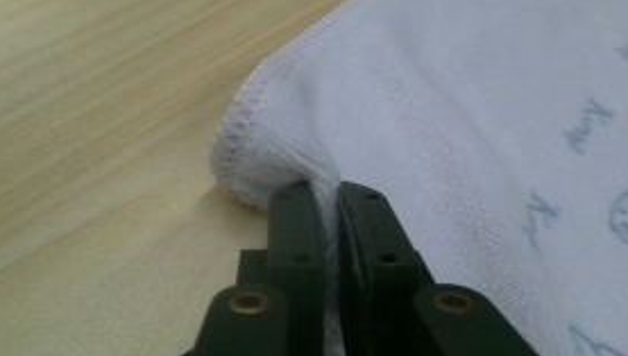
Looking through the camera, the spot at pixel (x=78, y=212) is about 12 cm away.
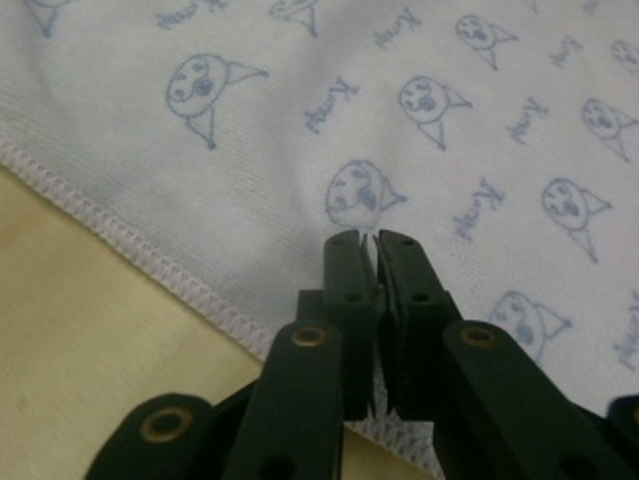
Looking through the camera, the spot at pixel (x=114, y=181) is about 11 cm away.
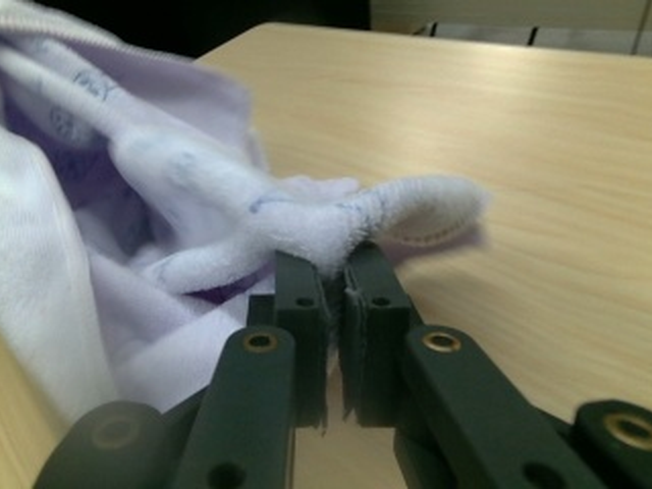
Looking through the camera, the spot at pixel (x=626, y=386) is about 20 cm away.
